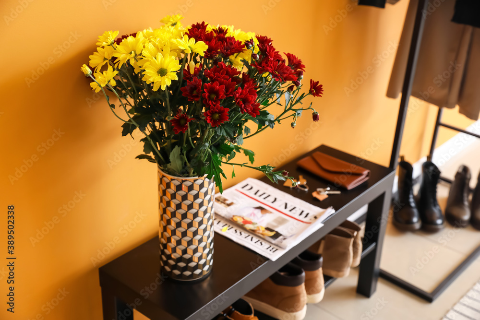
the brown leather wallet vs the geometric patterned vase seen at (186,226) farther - the brown leather wallet
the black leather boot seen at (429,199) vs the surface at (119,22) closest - the surface at (119,22)
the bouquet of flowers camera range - 1.23 meters
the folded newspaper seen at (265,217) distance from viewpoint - 1.65 meters
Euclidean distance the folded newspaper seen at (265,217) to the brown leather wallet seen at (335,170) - 0.27 meters
